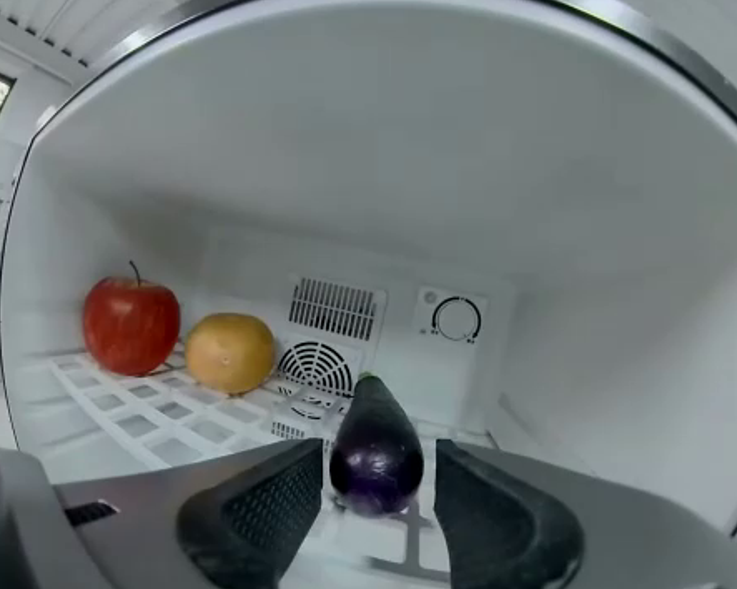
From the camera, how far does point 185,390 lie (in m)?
0.156

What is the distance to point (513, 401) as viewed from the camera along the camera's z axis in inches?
6.55

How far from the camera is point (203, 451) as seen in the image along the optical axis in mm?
104

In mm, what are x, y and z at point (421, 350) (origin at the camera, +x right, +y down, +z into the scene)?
(49, 51, 226)

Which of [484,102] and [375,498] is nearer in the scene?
[484,102]

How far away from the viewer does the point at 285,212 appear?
178mm

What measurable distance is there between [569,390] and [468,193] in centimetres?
11.5

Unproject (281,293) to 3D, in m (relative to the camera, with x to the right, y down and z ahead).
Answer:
(-0.090, -0.002, 0.256)

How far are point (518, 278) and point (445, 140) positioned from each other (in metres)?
0.145

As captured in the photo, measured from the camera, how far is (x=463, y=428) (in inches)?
8.24

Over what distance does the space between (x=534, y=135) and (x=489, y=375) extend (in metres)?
0.203

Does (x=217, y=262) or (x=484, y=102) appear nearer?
(x=484, y=102)

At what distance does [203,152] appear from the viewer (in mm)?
103

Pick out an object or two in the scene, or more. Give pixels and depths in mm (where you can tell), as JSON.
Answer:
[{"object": "apple", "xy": [130, 325]}, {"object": "fridge", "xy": [646, 338]}, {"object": "orange", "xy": [230, 353], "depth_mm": 150}, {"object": "white wire shelf", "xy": [145, 413]}, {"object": "eggplant", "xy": [375, 453], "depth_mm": 80}]

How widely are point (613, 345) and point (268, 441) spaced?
190 millimetres

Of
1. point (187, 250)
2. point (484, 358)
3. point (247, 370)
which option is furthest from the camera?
point (187, 250)

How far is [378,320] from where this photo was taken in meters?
0.235

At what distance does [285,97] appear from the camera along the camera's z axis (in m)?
0.064
